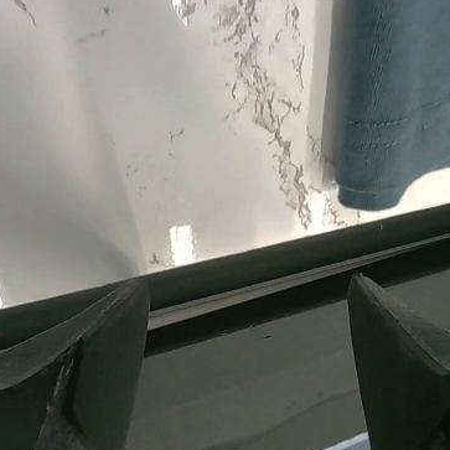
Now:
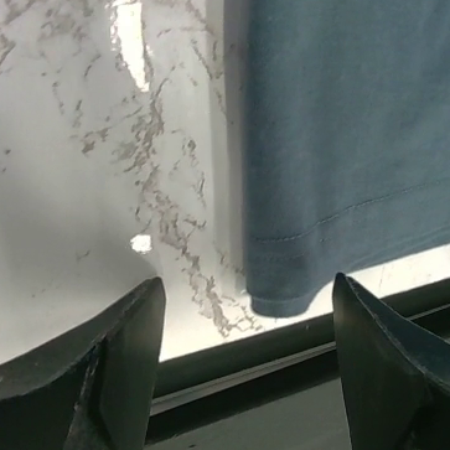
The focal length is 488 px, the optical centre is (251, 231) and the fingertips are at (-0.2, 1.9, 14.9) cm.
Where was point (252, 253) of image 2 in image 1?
[347, 140]
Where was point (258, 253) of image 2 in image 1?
[355, 139]
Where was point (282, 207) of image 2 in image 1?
[386, 88]
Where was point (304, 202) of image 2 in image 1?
[409, 84]
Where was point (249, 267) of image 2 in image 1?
[343, 154]
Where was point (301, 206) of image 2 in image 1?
[406, 88]
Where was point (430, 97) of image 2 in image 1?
out of view
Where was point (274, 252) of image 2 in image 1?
[373, 138]
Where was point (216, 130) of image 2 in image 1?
out of view
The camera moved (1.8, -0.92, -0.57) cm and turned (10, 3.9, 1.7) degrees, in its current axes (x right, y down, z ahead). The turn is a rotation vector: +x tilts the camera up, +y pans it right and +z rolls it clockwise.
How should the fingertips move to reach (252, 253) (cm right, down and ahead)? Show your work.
Match in image 1: (347, 140)
Lens distortion: small
With the camera's turn undone = (347, 140) rotated by (-10, -3.9, -1.7) degrees = (310, 224)
Shift in x = 310 − 252 = 58 px
Pixels from centre = 310 − 251 = 59 px
Depth = (focal length × move right − pixels from centre × move ahead) / shift = (488 × 1.8 − 59 × (-0.57)) / 58 = (878.4 − (-33.63)) / 58 = 912.03 / 58 = 15.7 cm
Right of the camera = (x − centre x) × depth / focal length = (252 − 251) × 15.7 / 488 = 0.0 cm
Down from the camera = (y − centre y) × depth / focal length = (253 − 231) × 15.7 / 488 = 0.7 cm
From the fingertips = (right, down, depth) − fingertips = (0.0, 0.7, 15.7) − (-0.2, 1.9, 14.9) = (0.2, -1.2, 0.8) cm
Would closing now pinch that exact spot? maybe
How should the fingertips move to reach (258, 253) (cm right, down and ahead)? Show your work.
Match in image 1: (355, 139)
Lens distortion: small
With the camera's turn undone = (355, 139) rotated by (-10, -3.9, -1.7) degrees = (318, 223)
Shift in x = 318 − 258 = 60 px
Pixels from centre = 318 − 251 = 67 px
Depth = (focal length × move right − pixels from centre × move ahead) / shift = (488 × 1.8 − 67 × (-0.57)) / 60 = (878.4 − (-38.19)) / 60 = 916.59 / 60 = 15.3 cm
Right of the camera = (x − centre x) × depth / focal length = (258 − 251) × 15.3 / 488 = 0.2 cm
Down from the camera = (y − centre y) × depth / focal length = (253 − 231) × 15.3 / 488 = 0.7 cm
From the fingertips = (right, down, depth) − fingertips = (0.2, 0.7, 15.3) − (-0.2, 1.9, 14.9) = (0.4, -1.2, 0.4) cm
Would closing now pinch that exact spot? maybe
